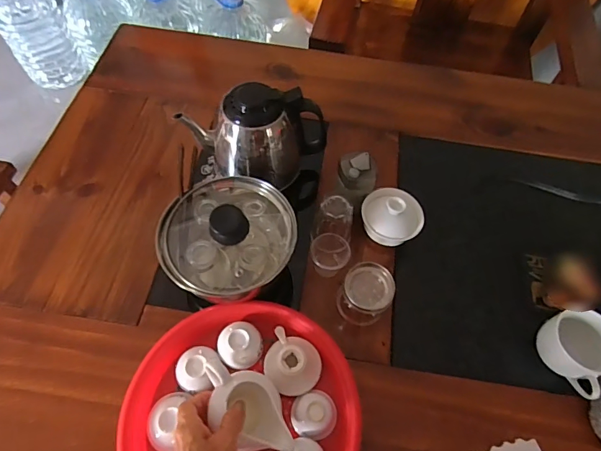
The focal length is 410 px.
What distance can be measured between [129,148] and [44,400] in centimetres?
37.8

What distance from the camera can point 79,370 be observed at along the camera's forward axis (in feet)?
1.61

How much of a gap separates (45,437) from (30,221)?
0.982 ft

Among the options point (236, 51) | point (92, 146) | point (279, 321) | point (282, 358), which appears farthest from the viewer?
point (236, 51)

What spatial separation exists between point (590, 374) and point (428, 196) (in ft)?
0.99

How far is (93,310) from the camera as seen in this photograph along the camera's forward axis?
1.748ft

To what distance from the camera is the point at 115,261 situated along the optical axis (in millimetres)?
566

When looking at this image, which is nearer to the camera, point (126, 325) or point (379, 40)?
point (126, 325)

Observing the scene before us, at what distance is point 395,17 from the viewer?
56.03 inches

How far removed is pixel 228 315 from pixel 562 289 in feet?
1.50

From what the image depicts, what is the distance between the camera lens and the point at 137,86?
736 millimetres

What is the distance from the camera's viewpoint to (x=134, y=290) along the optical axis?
0.55m

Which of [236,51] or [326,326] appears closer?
[326,326]

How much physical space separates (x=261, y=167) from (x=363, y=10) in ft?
3.51

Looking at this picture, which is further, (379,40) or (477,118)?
(379,40)

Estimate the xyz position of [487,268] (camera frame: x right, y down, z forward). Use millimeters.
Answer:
(266, 61, 568)

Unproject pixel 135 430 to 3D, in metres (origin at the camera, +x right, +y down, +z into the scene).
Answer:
(-0.178, 0.223, 0.444)

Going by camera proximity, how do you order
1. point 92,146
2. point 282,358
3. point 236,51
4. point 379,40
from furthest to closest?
point 379,40, point 236,51, point 92,146, point 282,358

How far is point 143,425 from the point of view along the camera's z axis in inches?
17.73

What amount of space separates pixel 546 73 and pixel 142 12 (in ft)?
4.35

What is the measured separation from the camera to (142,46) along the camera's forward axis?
78.9cm

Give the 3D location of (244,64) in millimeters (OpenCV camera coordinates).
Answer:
(-105, -305, 771)

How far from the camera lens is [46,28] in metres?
1.55
